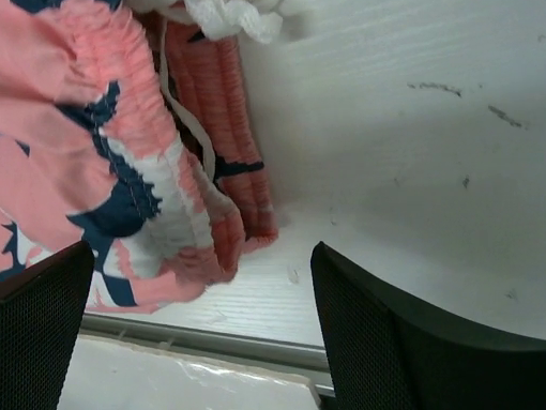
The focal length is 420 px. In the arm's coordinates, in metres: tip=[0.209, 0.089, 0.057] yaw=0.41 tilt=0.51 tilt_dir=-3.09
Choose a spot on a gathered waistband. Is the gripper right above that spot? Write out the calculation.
Gathered waistband: at (142, 185)
Going straight down, the gripper lands at: (232, 207)
Error right in the picture ≈ -0.024 m
Error up in the picture ≈ 0.018 m
Picture right, in the arm's axes = (cos(yaw), sin(yaw)) = (cos(0.41), sin(0.41)) = (0.917, 0.399)
Picture up, in the arm's axes = (-sin(yaw), cos(yaw)) = (-0.399, 0.917)
Move = error right × picture right + error up × picture up = -0.024 × (0.917, 0.399) + 0.018 × (-0.399, 0.917) = (-0.029, 0.007) m
Target = tip + move = (0.209, 0.089) + (-0.029, 0.007) = (0.180, 0.096) m
Length of the move = √((-0.029)² + 0.007²) = 0.030 m
Lined up (within 0.02 m)? 0.030 ≥ 0.02, so no
